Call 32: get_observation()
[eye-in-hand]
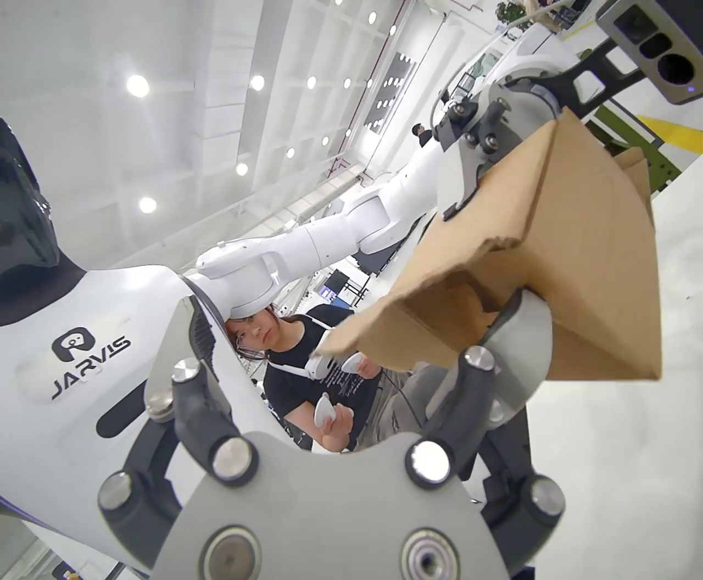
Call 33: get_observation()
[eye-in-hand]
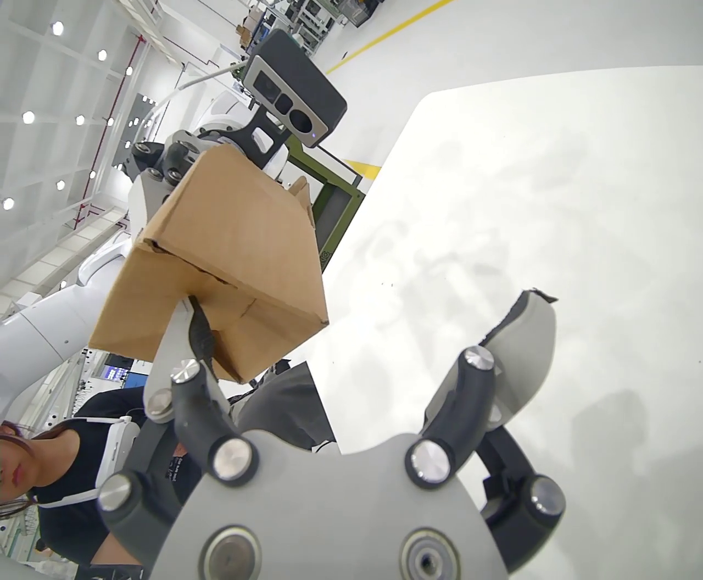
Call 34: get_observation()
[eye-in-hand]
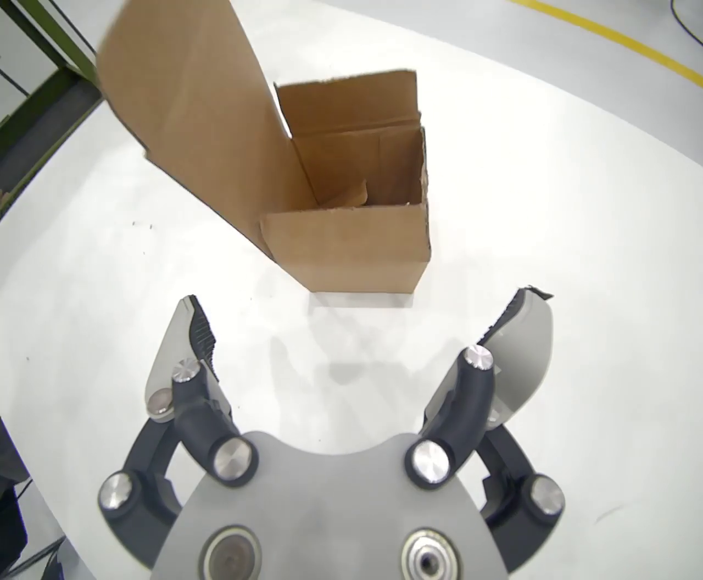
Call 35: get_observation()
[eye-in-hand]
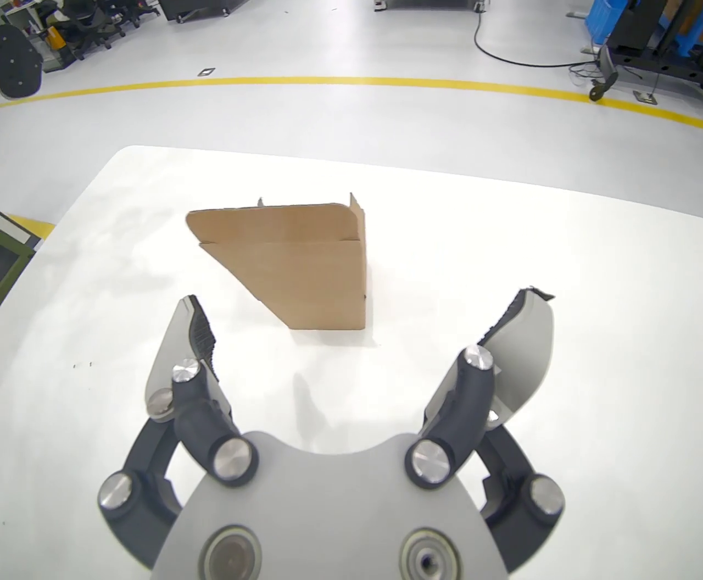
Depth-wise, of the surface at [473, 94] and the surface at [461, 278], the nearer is the surface at [461, 278].
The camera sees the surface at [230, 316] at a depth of 0.3 m.
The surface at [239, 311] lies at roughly 0.3 m from the camera.
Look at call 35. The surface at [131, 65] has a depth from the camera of 2.0 m.
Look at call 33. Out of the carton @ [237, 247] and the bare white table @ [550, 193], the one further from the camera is the bare white table.
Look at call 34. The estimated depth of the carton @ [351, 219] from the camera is 0.1 m.
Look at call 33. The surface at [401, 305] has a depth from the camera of 0.4 m.
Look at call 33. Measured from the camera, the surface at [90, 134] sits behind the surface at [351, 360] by 4.2 m.
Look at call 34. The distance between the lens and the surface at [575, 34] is 1.0 m.
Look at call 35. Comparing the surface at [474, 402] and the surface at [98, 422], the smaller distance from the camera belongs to the surface at [474, 402].
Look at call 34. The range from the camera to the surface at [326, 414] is 0.2 m.
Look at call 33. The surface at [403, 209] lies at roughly 0.5 m from the camera.
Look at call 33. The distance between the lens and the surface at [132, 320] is 0.1 m.
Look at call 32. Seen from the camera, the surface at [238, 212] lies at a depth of 5.3 m.
